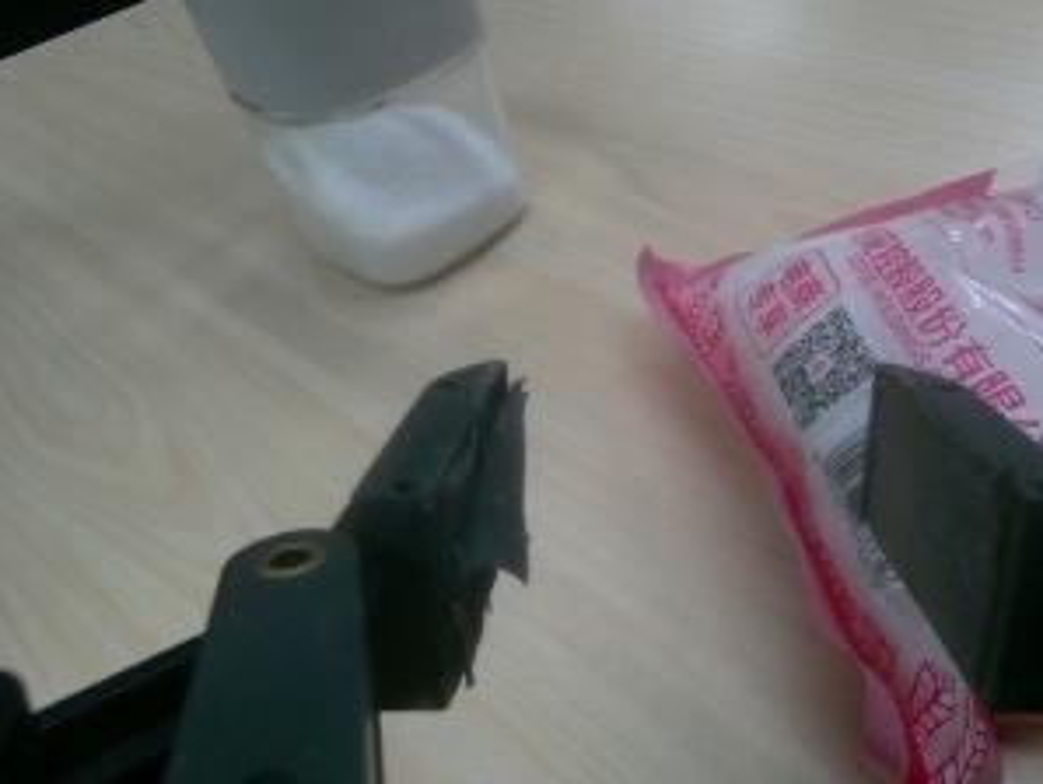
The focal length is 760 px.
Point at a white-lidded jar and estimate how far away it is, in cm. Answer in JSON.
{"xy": [337, 26], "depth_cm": 20.3}
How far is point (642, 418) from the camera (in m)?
0.210
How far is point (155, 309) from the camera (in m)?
0.278
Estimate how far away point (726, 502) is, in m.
0.188
